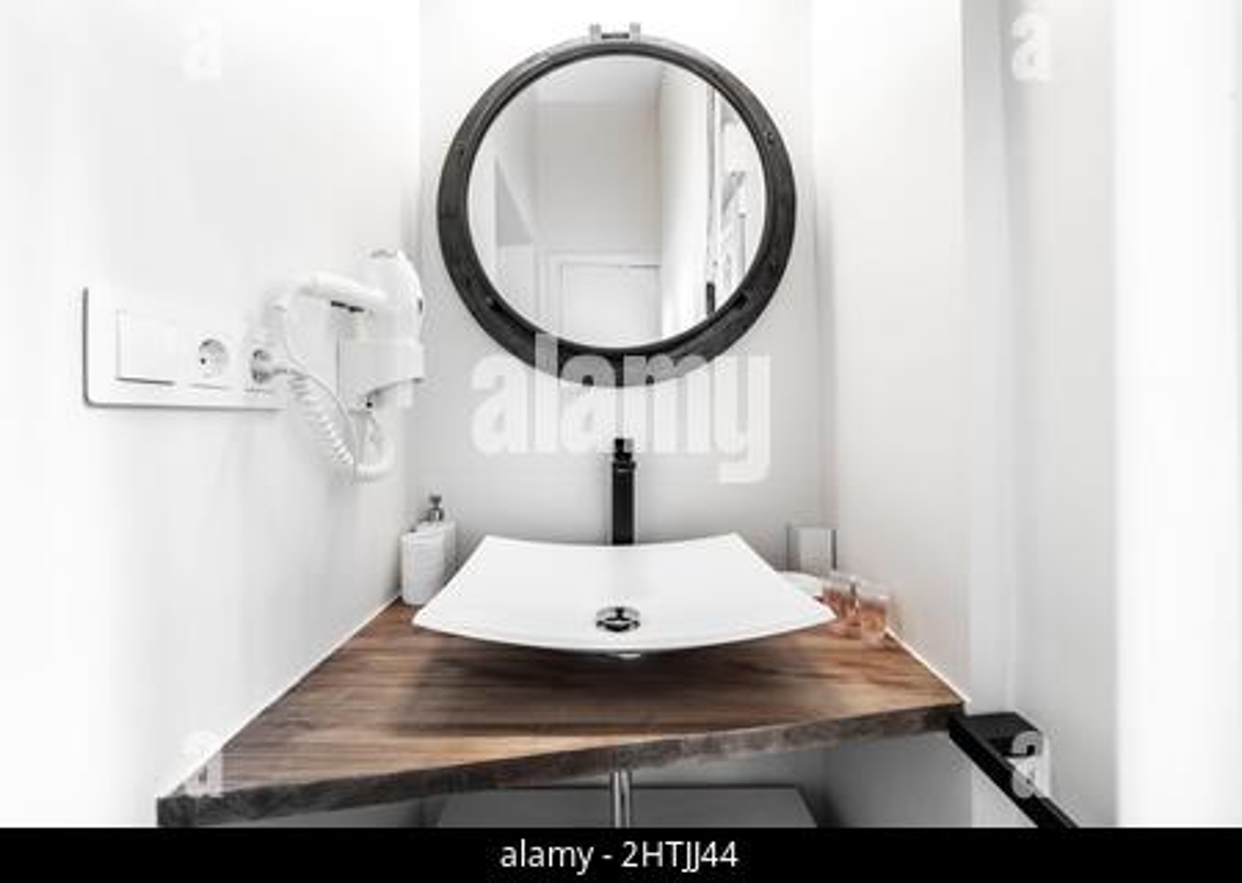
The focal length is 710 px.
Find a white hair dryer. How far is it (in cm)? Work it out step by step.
Location: (357, 362)
Opposite edges: (340, 470), (373, 255)
Span in pixels = sqrt((373 - 340)^2 + (470 - 255)^2) = 218 px
Real span: about 24.1 cm
Depth = focal length * real span / span in pixels = 710 * 24.1 / 218 = 78.5 cm
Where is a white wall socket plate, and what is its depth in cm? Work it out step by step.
Location: (169, 357)
Opposite edges: (84, 338), (280, 384)
Span in pixels = sqrt((280 - 84)^2 + (384 - 338)^2) = 201 px
Real span: about 15.4 cm
Depth = focal length * real span / span in pixels = 710 * 15.4 / 201 = 54.4 cm
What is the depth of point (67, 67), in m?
0.482
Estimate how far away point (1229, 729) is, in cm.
50.9
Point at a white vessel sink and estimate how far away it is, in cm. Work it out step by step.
Location: (619, 597)
Opposite edges: (431, 602), (829, 613)
Span in pixels = sqrt((829 - 431)^2 + (613 - 602)^2) = 398 px
Real span: about 44.6 cm
Depth = focal length * real span / span in pixels = 710 * 44.6 / 398 = 79.6 cm
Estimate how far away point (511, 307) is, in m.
1.009
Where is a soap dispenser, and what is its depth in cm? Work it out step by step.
Location: (429, 556)
Opposite edges: (415, 605), (442, 498)
Span in pixels = sqrt((442 - 415)^2 + (605 - 498)^2) = 110 px
Real span: about 14.6 cm
Depth = focal length * real span / span in pixels = 710 * 14.6 / 110 = 94.2 cm
